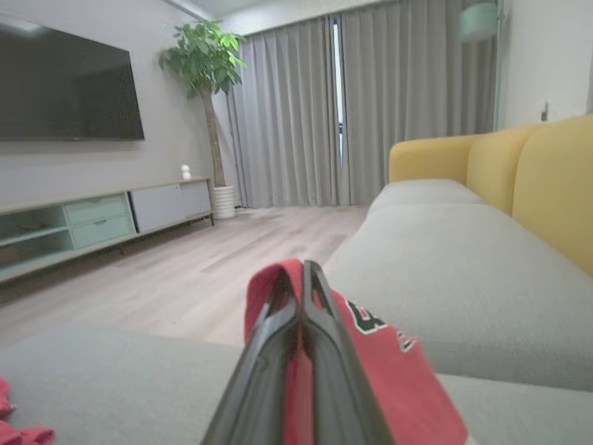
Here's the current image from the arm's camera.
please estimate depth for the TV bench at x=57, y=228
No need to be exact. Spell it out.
One hundred seventy-eight centimetres
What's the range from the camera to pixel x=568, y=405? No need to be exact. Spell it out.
Twenty-six centimetres
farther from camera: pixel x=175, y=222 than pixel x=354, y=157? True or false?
False
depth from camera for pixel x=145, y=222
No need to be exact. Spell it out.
Two hundred thirty centimetres
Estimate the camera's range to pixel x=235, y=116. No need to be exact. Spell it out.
Three hundred eighty-seven centimetres
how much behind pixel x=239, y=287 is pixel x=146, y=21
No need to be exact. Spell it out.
One hundred twenty-eight centimetres
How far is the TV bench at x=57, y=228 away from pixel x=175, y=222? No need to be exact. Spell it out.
Eighty-nine centimetres
